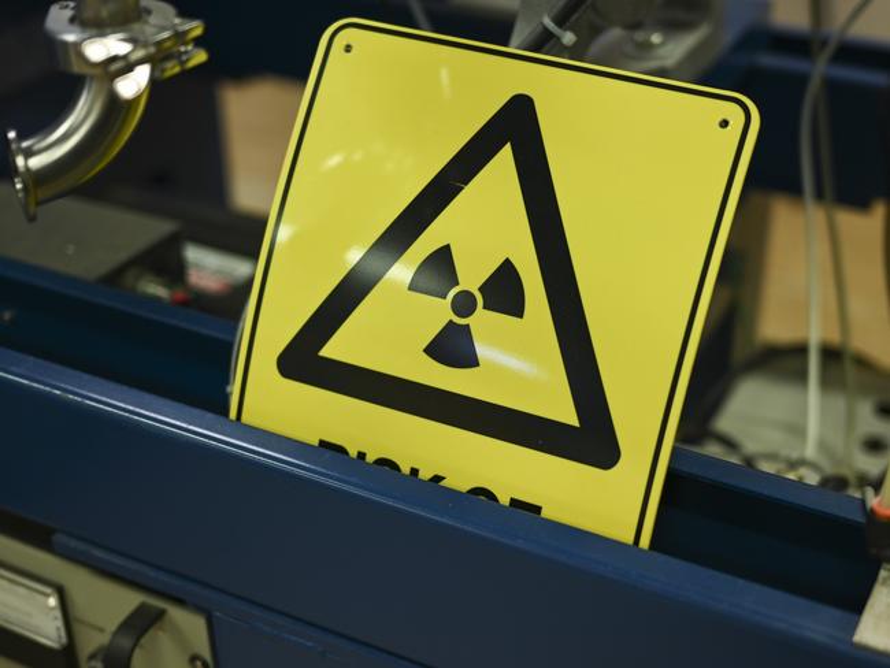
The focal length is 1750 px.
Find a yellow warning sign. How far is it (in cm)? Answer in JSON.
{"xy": [494, 271], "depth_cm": 90.3}
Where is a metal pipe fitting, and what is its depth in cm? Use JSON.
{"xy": [73, 144], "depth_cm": 91.9}
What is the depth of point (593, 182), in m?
0.889
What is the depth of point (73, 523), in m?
0.977
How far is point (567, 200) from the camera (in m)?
0.892
